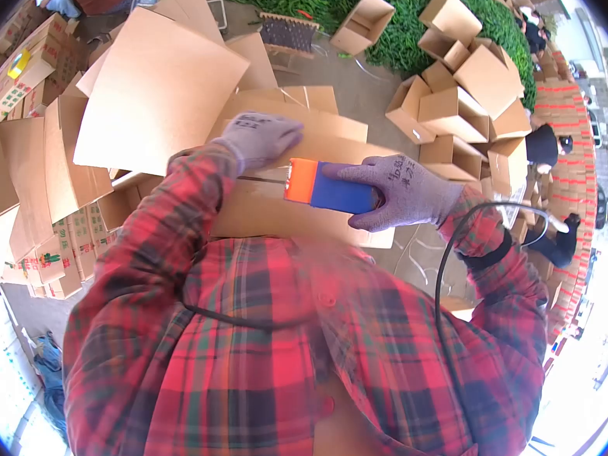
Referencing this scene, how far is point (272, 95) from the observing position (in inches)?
26.53

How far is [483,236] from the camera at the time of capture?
0.23 meters

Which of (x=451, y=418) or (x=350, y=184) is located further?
(x=350, y=184)

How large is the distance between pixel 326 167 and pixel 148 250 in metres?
0.23

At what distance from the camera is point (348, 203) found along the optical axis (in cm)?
29.4

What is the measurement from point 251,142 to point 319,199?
116 mm

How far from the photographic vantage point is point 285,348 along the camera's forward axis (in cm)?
14.4

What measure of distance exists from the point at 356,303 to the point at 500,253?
22.3 cm

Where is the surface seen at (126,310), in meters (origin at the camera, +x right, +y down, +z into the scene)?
(-0.148, 0.068, 0.149)

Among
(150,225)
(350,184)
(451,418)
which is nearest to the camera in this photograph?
(451,418)

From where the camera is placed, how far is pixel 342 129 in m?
0.71

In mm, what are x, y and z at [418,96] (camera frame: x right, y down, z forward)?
(711, -812, 1186)

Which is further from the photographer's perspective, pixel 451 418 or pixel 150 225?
pixel 150 225

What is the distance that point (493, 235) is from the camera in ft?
0.75

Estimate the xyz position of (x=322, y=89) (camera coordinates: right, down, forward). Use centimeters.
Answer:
(6.5, -48.2, 72.6)

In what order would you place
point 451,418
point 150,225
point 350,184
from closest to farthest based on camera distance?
point 451,418
point 150,225
point 350,184

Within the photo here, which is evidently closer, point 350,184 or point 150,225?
point 150,225

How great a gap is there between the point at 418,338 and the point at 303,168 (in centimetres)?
23.7

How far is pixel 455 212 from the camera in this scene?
0.799ft

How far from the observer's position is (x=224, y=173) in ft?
0.87

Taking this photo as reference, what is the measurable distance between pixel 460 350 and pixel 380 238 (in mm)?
292

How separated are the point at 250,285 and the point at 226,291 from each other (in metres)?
0.02

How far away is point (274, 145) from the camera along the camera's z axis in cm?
31.6
